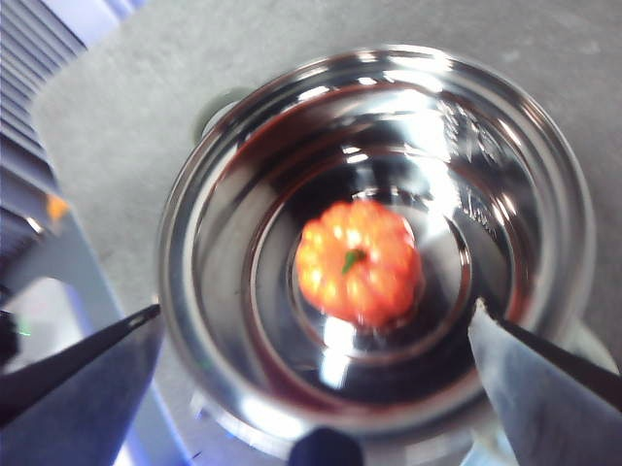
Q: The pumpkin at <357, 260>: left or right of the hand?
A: right
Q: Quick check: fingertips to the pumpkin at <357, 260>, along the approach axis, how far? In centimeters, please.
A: 12.1 cm
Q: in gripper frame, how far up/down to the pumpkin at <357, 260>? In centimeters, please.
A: down 3.8 cm
